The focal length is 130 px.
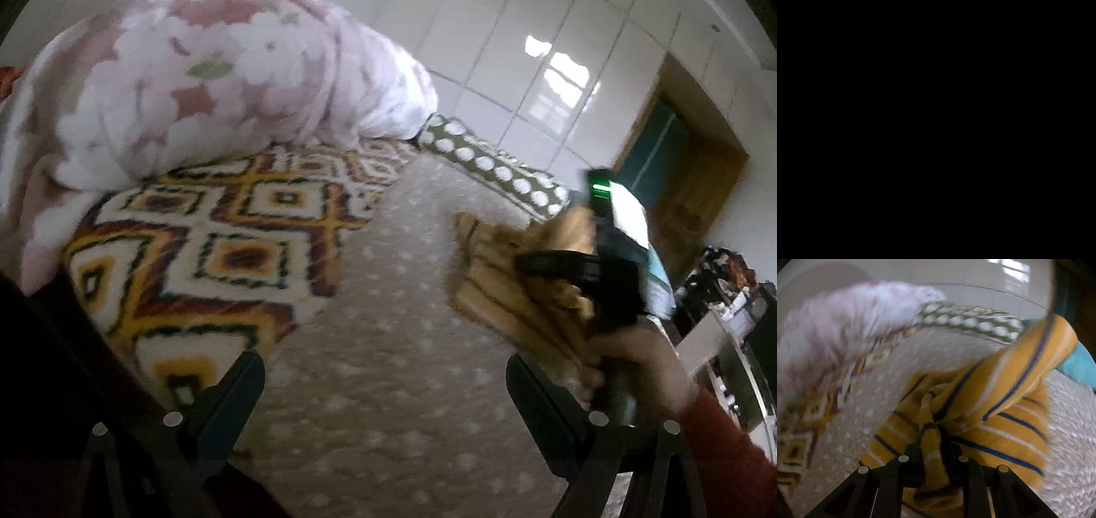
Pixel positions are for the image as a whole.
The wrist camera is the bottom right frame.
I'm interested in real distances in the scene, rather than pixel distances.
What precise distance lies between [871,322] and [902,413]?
0.352 metres

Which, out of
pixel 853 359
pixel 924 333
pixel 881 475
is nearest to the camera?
pixel 881 475

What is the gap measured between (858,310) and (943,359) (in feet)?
0.976

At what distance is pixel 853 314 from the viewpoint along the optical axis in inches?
11.13

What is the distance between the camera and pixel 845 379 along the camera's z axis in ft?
0.925

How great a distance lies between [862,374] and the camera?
29.1 centimetres

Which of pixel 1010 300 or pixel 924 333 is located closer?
pixel 924 333

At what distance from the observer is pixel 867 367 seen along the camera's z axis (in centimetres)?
31.3

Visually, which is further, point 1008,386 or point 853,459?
point 853,459

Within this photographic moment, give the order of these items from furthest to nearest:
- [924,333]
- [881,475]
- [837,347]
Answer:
[924,333] > [837,347] > [881,475]

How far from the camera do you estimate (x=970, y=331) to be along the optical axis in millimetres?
425

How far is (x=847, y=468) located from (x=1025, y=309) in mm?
2257

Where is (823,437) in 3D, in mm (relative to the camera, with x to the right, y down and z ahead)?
(-205, 85, 160)

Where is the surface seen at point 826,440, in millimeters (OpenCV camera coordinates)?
(-196, 88, 157)

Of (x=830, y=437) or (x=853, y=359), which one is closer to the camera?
(x=830, y=437)

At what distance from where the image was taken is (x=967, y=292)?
1.493m

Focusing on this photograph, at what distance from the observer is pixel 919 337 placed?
434 millimetres

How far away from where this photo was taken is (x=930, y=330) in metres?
0.491

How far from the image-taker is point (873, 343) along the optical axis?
0.422m

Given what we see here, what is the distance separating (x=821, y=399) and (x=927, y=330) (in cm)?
43.5

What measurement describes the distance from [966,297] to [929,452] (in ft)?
6.813

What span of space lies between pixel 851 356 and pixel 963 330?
397 millimetres

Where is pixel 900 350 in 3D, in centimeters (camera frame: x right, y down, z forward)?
(-10.7, -11.7, 37.3)
